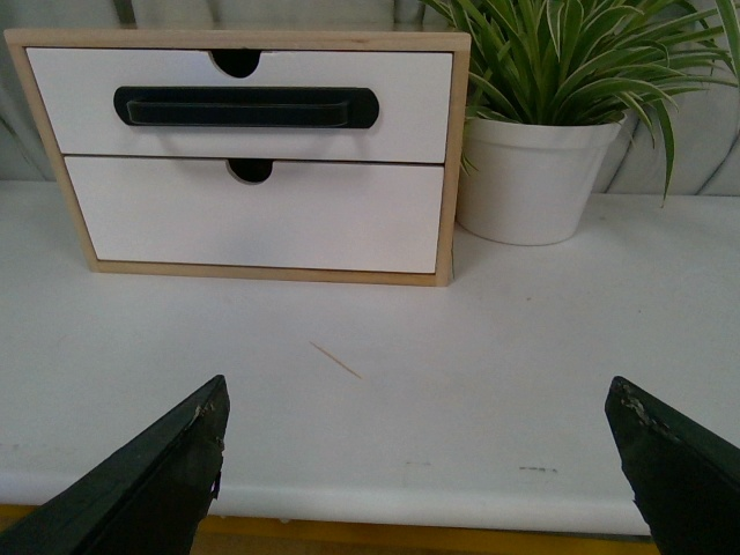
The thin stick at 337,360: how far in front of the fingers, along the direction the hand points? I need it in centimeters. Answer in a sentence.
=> The axial distance from the jaws to the thin stick at 337,360 is 19 centimeters.
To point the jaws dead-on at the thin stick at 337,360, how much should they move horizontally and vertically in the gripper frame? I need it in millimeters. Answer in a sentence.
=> In the gripper frame, pointing the fingers straight at the thin stick at 337,360 calls for a shift of 34 millimeters left and 153 millimeters down.
